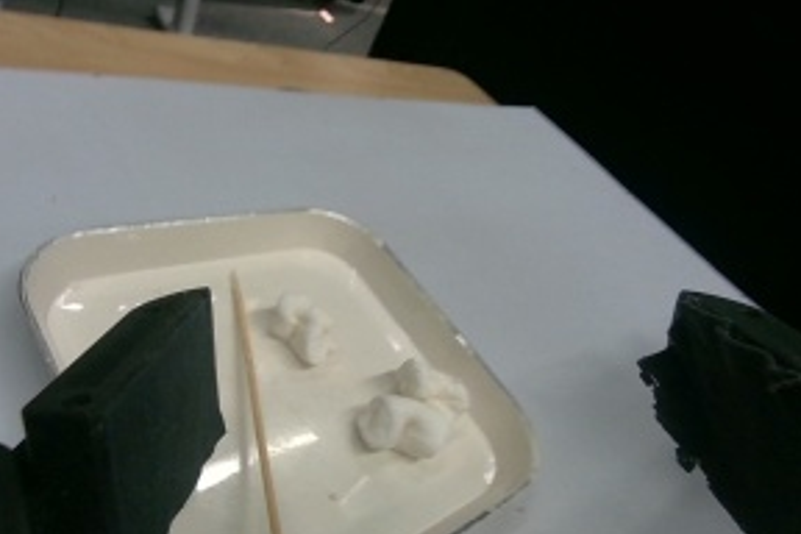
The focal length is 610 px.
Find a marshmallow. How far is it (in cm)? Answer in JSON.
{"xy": [298, 324], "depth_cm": 23.2}
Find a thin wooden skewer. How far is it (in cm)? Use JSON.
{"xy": [237, 296], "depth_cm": 24.1}
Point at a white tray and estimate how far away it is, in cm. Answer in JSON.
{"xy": [376, 507], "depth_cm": 20.3}
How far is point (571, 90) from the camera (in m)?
1.005
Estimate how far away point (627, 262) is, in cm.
42.3
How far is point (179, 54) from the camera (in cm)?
39.9
